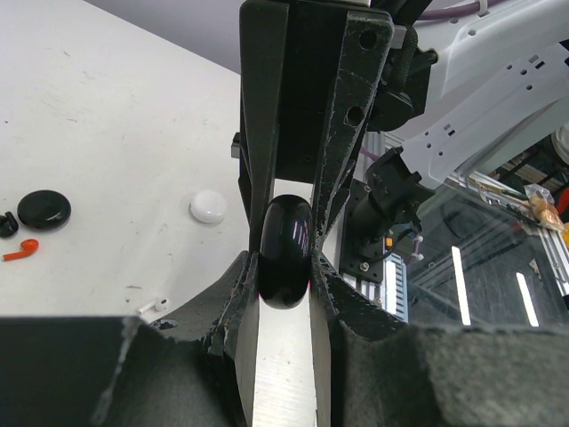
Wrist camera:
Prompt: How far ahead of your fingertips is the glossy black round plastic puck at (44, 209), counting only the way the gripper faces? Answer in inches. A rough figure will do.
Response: approx. 6 inches

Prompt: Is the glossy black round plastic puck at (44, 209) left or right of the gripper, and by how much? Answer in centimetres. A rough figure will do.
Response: left: 26 centimetres

